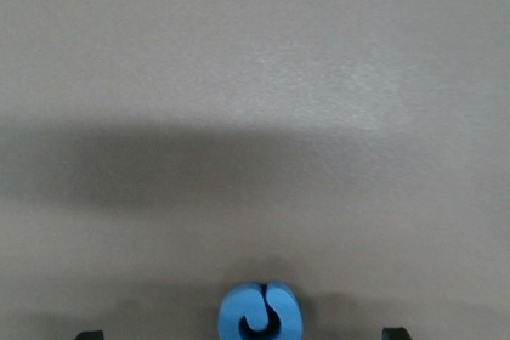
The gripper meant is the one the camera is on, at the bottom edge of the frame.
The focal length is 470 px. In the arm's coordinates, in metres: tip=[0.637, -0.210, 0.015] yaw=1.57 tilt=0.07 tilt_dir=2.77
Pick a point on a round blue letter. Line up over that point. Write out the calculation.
Round blue letter: at (260, 326)
Going straight down, the gripper lands at: (246, 324)
Error right in the image ≈ 0.005 m
Error up in the image ≈ -0.002 m
Image right, in the arm's axes = (cos(yaw), sin(yaw)) = (cos(1.57), sin(1.57)) = (0.001, 1.000)
Image up, in the arm's axes = (-sin(yaw), cos(yaw)) = (-1.000, 0.001)
Move = error right × image right + error up × image up = 0.005 × (0.001, 1.000) + (-0.002) × (-1.000, 0.001) = (0.002, 0.005) m
Goal = tip + move = (0.637, -0.210) + (0.002, 0.005) = (0.639, -0.205) m
Distance to move = √(0.002² + 0.005²) = 0.005 m
Lined up before the move (within 0.02 m)? 0.005 < 0.02, so yes
